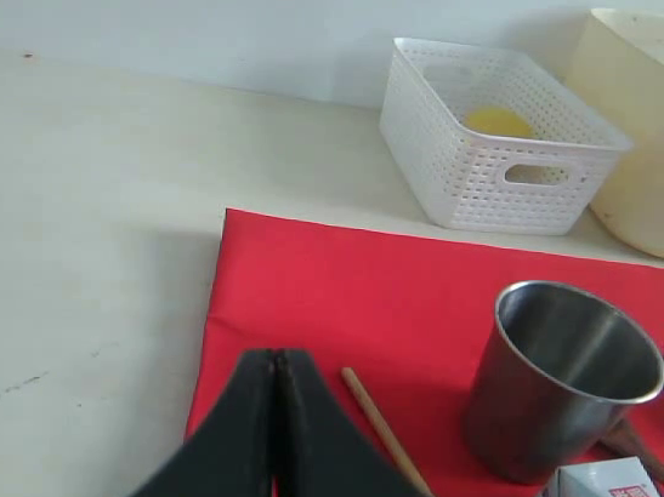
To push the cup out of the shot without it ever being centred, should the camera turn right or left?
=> Left
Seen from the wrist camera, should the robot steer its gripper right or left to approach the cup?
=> Right
